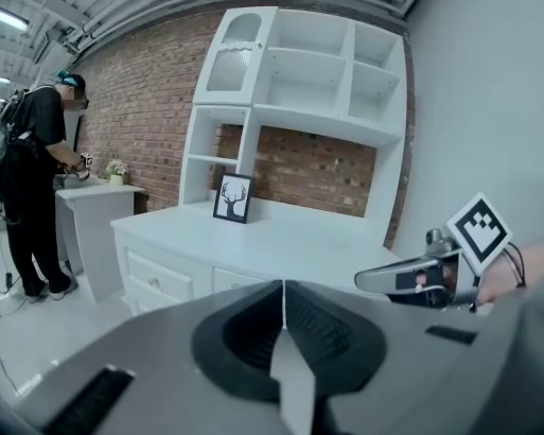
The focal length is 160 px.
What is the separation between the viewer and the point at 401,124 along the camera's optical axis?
0.521 metres

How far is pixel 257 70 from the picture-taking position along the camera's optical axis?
1.765 ft

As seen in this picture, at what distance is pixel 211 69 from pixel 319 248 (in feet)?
3.051

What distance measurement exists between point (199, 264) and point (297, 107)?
0.903 metres

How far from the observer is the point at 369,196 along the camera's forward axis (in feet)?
2.713

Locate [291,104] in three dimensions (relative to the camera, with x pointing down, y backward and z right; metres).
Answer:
(-0.646, -0.782, 0.102)

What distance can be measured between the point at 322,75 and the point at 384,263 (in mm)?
946

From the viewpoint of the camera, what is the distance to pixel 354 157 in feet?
2.844

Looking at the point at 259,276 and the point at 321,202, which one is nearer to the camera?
the point at 259,276

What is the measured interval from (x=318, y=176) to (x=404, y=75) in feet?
2.403

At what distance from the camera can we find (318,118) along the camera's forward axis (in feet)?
1.933

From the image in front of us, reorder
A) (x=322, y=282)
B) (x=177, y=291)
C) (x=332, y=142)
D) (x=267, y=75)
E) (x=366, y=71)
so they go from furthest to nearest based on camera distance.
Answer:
(x=332, y=142) → (x=267, y=75) → (x=366, y=71) → (x=177, y=291) → (x=322, y=282)

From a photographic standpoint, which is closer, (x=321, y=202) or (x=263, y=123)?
(x=263, y=123)

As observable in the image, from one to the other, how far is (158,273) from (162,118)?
1162mm

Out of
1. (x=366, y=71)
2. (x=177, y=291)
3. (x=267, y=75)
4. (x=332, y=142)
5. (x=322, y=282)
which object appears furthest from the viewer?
(x=332, y=142)

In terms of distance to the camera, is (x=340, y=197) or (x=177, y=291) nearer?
(x=177, y=291)

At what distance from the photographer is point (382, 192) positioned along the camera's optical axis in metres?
0.692

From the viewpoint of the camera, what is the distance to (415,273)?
13.2 centimetres

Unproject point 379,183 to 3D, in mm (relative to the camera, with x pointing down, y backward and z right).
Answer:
(-177, -733, 570)

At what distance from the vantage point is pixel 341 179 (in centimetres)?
90.7

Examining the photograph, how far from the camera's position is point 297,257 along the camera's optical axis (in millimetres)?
449

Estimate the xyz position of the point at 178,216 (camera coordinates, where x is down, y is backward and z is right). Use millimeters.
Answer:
(3, -597, -371)

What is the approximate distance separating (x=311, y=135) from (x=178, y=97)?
3.316 feet
